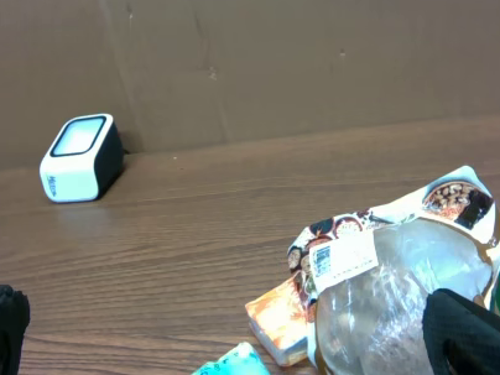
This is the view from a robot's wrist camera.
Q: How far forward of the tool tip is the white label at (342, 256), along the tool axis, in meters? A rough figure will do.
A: ~0.14 m.
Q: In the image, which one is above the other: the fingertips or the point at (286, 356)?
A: The fingertips.
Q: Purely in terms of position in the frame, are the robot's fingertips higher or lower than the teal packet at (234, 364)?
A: Higher.
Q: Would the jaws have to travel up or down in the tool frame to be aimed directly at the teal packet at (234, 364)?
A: Down.
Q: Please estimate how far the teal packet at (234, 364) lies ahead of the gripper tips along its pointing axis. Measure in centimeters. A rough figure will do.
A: ~11 cm.
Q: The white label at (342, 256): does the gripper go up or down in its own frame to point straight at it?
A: Down.
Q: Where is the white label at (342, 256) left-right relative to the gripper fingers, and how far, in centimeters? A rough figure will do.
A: 7 cm to the right.
